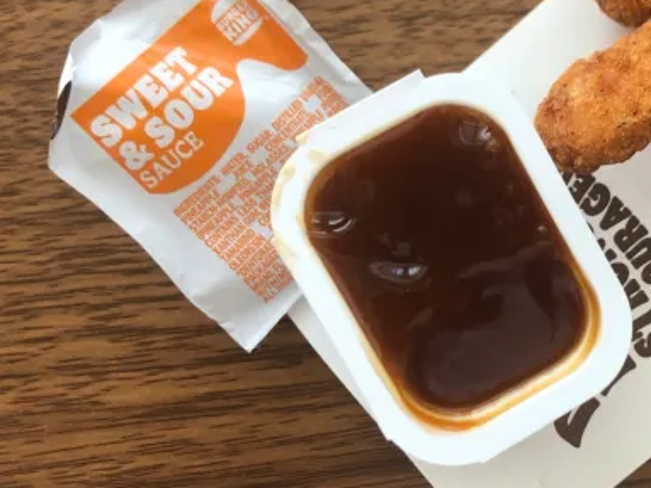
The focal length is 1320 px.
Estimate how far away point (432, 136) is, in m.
0.22
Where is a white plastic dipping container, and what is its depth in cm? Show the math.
Pixel: (357, 344)
Edges: (350, 109), (541, 425)
Span in the image = sqrt((541 - 350)^2 + (425 - 109)^2) = 369 px
Physical span: about 6.1 cm
Distance = focal length * physical span / span in the image = 1320 * 6.1 / 369 = 21.8 cm
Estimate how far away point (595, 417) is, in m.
0.24
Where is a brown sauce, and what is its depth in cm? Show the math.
Pixel: (449, 259)
Edges: (378, 136), (520, 381)
Span in the image = sqrt((520 - 378)^2 + (381 - 136)^2) = 283 px
Physical span: about 4.7 cm
Distance = focal length * physical span / span in the image = 1320 * 4.7 / 283 = 21.9 cm
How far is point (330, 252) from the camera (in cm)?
21.8
